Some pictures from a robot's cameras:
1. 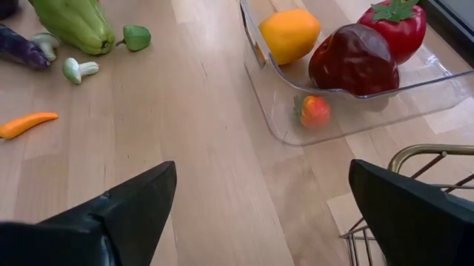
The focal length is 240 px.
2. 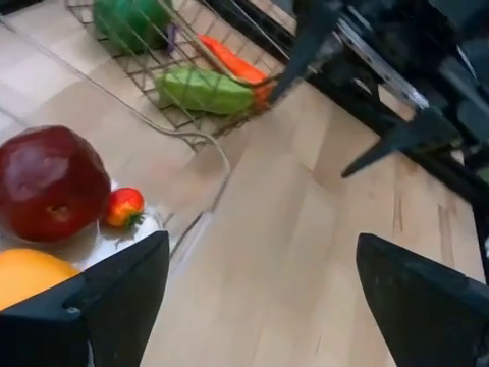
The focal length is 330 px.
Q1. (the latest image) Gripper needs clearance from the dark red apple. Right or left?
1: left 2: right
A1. 2

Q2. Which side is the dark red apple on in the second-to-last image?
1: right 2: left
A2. 1

